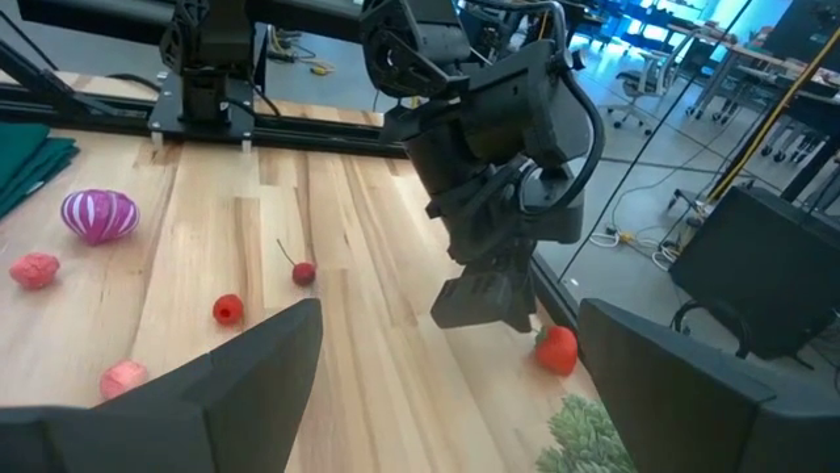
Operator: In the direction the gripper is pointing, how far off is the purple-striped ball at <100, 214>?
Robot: 25.1 cm
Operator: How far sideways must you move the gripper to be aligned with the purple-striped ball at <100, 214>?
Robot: left by 28.3 cm
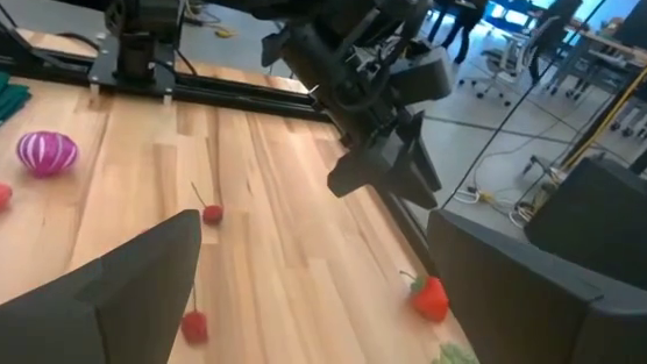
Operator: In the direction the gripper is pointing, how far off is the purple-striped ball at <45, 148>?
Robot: 26.3 cm
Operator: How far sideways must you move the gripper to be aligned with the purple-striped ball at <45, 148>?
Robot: left by 25.4 cm
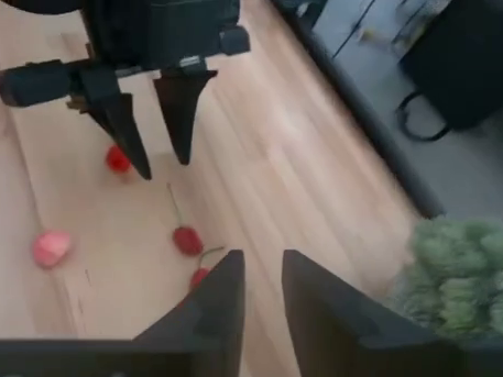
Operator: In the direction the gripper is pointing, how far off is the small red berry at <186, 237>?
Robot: 17.6 cm
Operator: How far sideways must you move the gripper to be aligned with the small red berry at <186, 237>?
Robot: left by 5.1 cm
